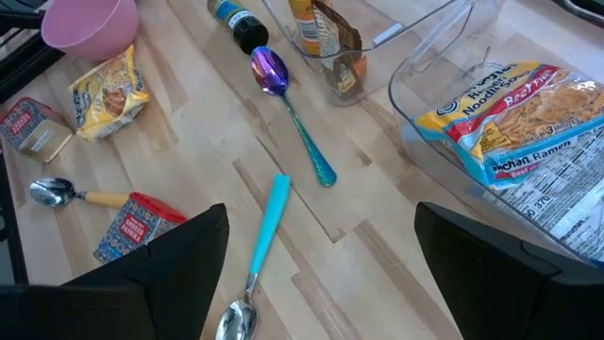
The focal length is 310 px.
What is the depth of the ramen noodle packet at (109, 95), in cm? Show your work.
Real span ≈ 10.9 cm
Endpoints: (75, 117), (140, 77)
Apparent span = √((140 - 75)² + (117 - 77)²) = 76 px
Distance = focal length × real span / apparent span = 310 × 10.9 / 76 = 44.5 cm
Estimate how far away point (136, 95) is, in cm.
42.5
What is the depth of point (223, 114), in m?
0.413
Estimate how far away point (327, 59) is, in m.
0.324
